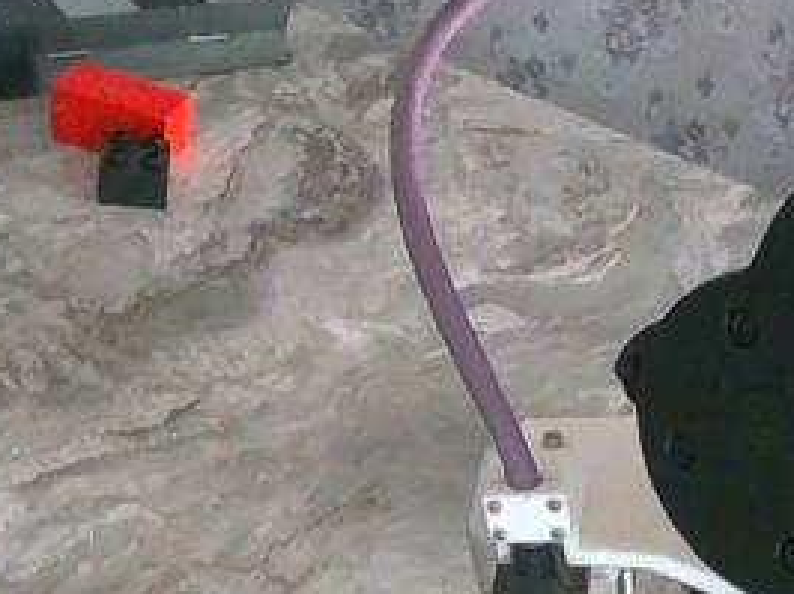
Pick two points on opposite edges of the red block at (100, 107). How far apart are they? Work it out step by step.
Actual size ≈ 6.7 cm
Edges: (50, 104), (190, 114)
Apparent size = sqrt((190 - 50)^2 + (114 - 104)^2) = 140 px
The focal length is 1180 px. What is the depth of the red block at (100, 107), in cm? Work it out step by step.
Depth = focal length * actual size / apparent size = 1180 * 6.7 / 140 = 56.5 cm
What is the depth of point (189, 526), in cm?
39.9
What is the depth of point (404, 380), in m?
0.481
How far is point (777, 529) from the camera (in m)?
0.193
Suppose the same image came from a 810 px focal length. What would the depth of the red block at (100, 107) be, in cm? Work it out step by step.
Depth = focal length * actual size / apparent size = 810 * 6.7 / 140 = 38.8 cm
